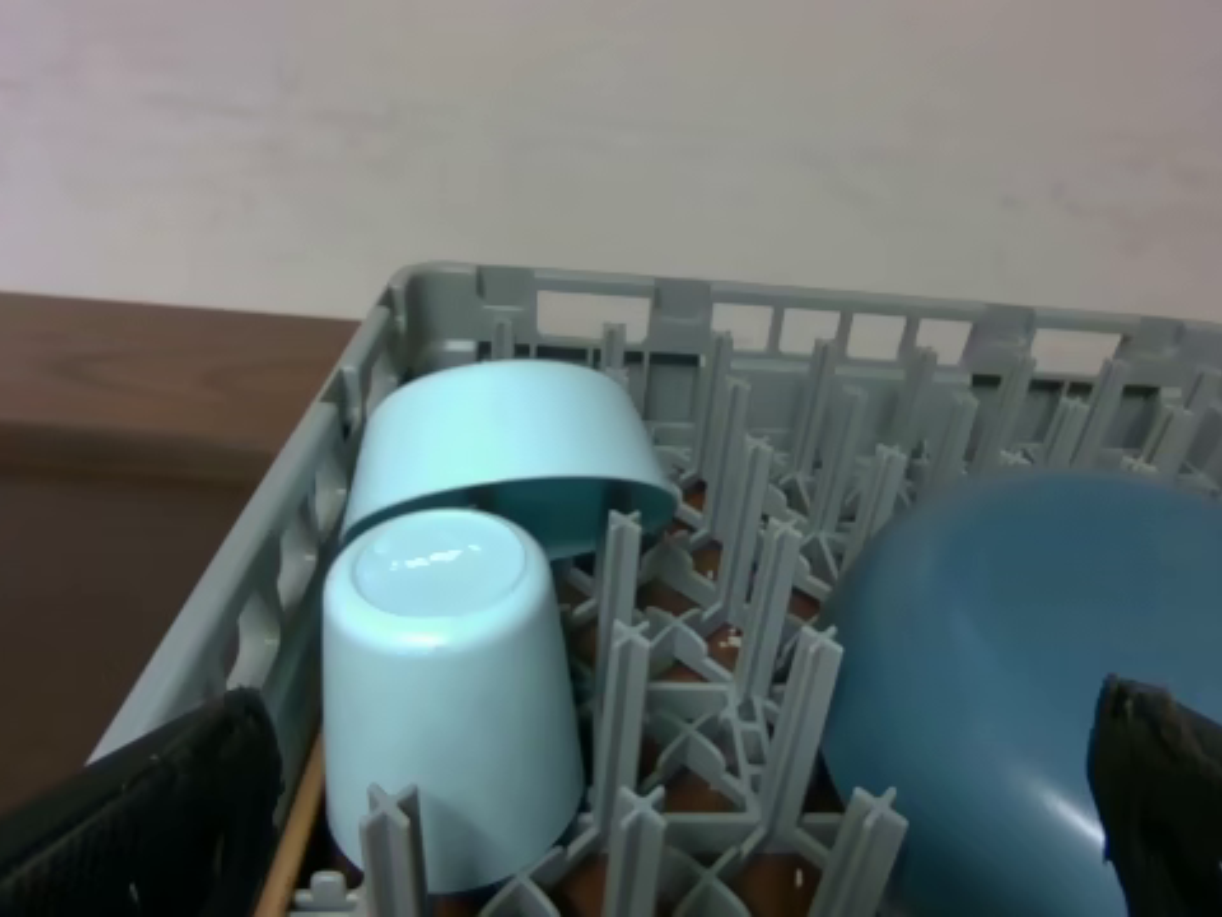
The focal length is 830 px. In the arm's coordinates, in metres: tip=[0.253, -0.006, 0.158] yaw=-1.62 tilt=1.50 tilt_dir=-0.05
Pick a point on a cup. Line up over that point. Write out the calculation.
Cup: pixel (449, 711)
Spot straight below the gripper: below the image
Gap right in the image ≈ -0.047 m
Gap up in the image ≈ 0.077 m
Image right, in the arm's axes = (cos(yaw), sin(yaw)) = (cos(-1.62), sin(-1.62)) = (-0.049, -0.999)
Image up, in the arm's axes = (-sin(yaw), cos(yaw)) = (0.999, -0.049)
Move = gap right * image right + gap up * image up = -0.047 * (-0.049, -0.999) + 0.077 * (0.999, -0.049) = (0.079, 0.043) m
Goal = tip + move = (0.253, -0.006) + (0.079, 0.043) = (0.332, 0.037) m
Length of the move = sqrt(0.079^2 + 0.043^2) = 0.090 m
Already lined up (within 0.02 m)? 0.090 >= 0.02, so no
